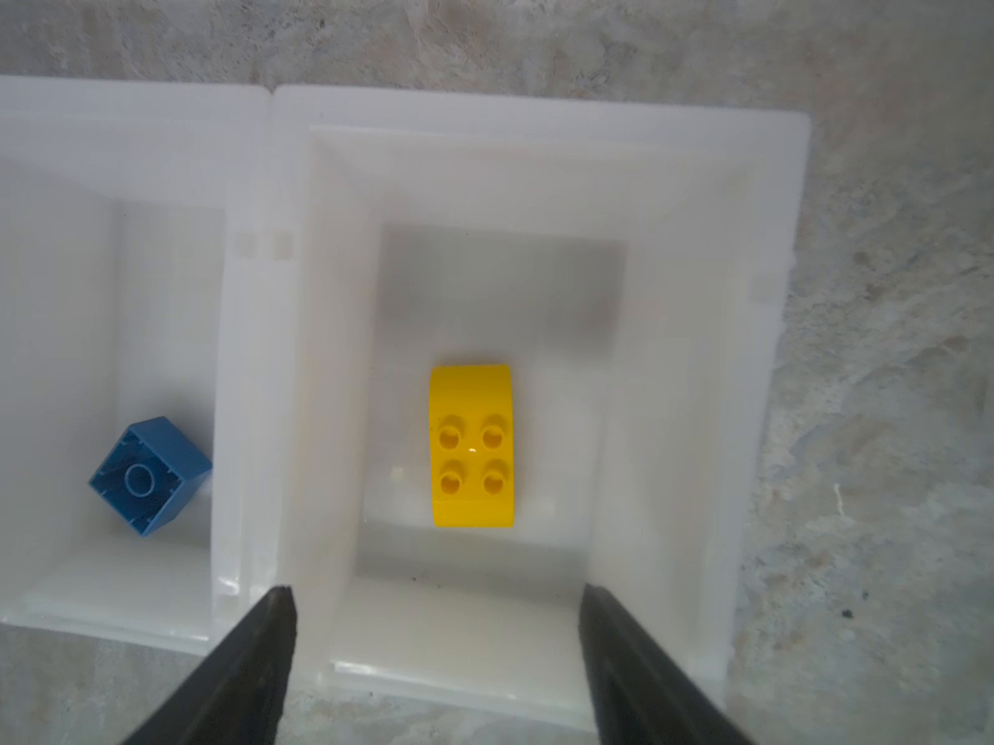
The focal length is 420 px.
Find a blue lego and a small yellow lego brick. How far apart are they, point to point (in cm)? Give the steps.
Blue lego: pixel (147, 479), depth ≈ 17.4 cm
Small yellow lego brick: pixel (470, 401), depth ≈ 15.9 cm
Gap across the image ≈ 13.6 cm
Depth gap = 17.4 - 15.9 = 1.5 cm
Distance = √(gap across the image² + depth gap²) = √(13.6² + 1.5²) = 13.7 cm
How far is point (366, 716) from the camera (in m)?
0.197
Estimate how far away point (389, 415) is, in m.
0.182
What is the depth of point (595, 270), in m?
0.168
